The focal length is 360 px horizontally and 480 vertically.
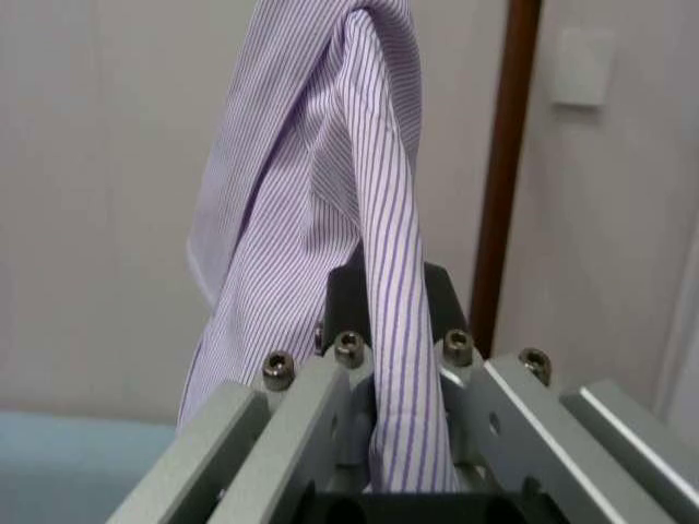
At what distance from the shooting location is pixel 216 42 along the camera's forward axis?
0.584 m

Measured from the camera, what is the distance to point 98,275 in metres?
0.674

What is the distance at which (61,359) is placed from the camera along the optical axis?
2.344 feet

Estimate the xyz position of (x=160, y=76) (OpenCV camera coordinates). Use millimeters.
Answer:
(-318, -233, 598)

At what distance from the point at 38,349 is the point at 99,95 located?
0.412 metres

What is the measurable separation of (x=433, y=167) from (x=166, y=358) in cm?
58.1

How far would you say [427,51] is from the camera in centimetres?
57.6

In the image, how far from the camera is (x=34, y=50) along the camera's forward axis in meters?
0.610

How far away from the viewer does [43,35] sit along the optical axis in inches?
23.84

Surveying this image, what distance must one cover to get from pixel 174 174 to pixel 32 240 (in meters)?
0.302

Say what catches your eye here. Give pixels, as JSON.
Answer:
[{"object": "striped cloth", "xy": [370, 273]}]

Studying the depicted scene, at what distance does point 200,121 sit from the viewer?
1.985 feet

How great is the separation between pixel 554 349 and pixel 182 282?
70.8 centimetres

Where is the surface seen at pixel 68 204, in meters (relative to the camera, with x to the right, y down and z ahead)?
(-0.515, -0.077, 0.649)

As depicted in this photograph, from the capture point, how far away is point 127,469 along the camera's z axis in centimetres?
68.8
